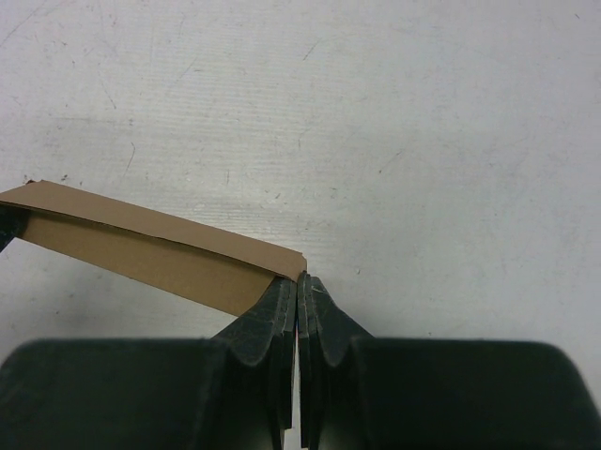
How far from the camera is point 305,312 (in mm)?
102

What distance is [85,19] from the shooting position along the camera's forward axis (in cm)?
26.8

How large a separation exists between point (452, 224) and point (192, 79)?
204 millimetres

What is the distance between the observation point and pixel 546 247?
23.9 cm

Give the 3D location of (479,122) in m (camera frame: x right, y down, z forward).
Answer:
(0.126, -0.071, 0.255)

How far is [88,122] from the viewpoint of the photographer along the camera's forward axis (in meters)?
0.253

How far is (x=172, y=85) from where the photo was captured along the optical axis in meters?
0.259

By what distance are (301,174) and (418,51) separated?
0.414 ft

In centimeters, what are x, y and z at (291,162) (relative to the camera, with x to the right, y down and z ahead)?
(-0.5, -4.1, 24.8)

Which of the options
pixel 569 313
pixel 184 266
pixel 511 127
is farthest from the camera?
pixel 511 127

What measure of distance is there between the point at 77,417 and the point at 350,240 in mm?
217

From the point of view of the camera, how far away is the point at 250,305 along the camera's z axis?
0.155m

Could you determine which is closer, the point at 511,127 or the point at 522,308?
the point at 522,308

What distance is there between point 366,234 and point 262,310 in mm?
149

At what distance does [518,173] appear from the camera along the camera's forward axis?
0.248 m

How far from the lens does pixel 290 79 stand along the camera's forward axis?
260mm

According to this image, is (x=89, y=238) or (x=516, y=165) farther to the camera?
(x=516, y=165)
